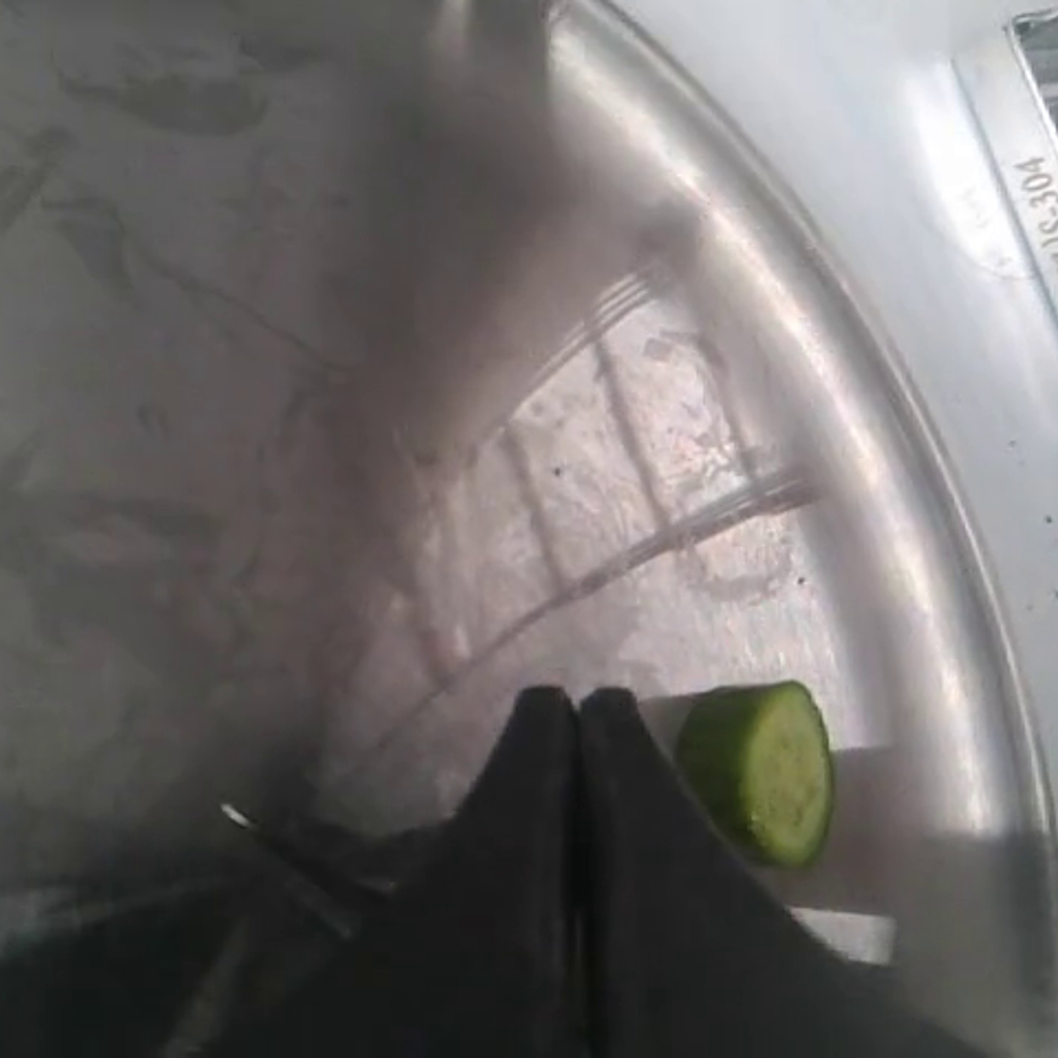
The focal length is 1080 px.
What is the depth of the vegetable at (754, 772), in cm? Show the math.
Real span ≈ 2.5 cm
Opposite edges: (754, 686), (754, 860)
Span in the image = 860 − 686 = 174 px
Distance = focal length × real span ÷ span in the image = 1080 × 2.5 ÷ 174 = 15.5 cm
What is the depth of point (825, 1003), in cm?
6.4
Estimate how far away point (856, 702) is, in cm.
18.9
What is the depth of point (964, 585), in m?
0.210
